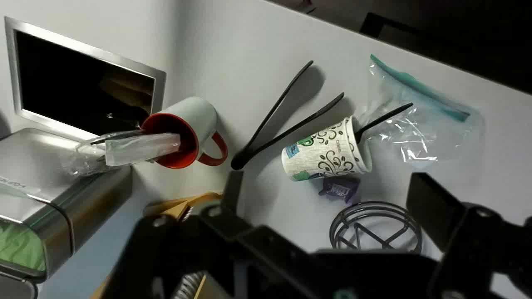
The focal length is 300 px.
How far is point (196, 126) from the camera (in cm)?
44.0
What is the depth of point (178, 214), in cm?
57.0
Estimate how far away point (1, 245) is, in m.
0.459
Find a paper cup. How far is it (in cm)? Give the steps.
Location: (322, 156)
Edge pixels: (313, 134), (333, 176)
Size in the image = sqrt((333 - 313)^2 + (176 - 134)^2) = 47 px
True size: about 7.2 cm
Distance = focal length * true size / size in the image = 300 * 7.2 / 47 = 46.0 cm
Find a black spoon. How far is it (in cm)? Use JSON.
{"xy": [397, 110], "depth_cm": 46.6}
